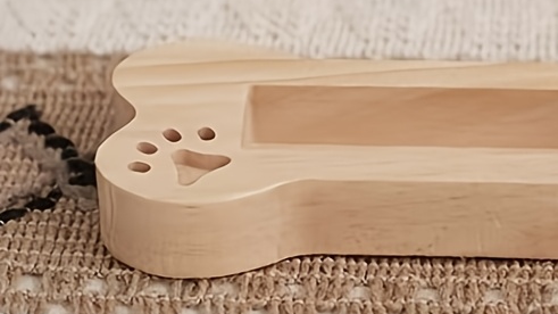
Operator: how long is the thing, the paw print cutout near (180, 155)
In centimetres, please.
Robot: ~2.4 cm
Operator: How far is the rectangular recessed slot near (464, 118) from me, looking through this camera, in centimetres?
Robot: ~54.0 cm
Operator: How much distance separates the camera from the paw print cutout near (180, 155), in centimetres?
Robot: ~51.6 cm
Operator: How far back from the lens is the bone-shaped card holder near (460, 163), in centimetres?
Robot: ~50.9 cm
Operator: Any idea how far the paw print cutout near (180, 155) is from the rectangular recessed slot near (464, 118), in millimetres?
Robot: ~72 mm
